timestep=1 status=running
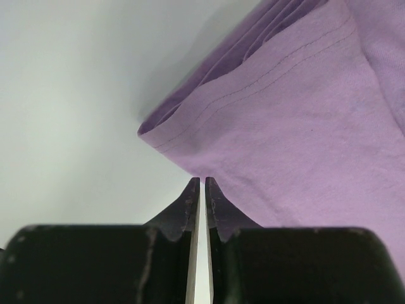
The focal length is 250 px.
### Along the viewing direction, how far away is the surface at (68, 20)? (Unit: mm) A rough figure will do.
126

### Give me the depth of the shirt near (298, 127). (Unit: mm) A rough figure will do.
154

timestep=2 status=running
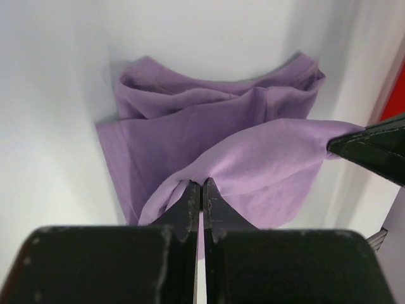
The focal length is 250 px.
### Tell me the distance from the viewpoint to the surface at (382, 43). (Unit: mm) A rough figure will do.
355

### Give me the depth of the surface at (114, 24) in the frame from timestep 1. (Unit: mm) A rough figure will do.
127

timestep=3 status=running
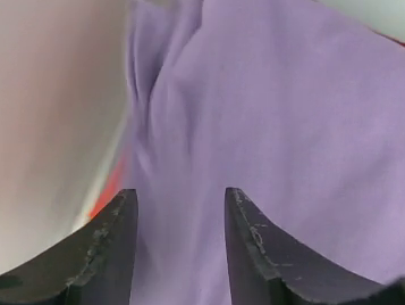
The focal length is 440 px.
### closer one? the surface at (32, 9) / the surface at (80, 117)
surface at (32, 9)

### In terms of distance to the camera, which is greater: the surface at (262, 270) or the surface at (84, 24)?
surface at (84, 24)

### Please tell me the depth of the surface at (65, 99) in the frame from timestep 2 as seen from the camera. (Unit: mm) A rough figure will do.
182

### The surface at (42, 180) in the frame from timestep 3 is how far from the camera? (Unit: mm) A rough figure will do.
264

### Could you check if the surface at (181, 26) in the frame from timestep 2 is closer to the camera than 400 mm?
Yep

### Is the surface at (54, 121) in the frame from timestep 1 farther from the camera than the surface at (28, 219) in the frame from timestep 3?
Nope

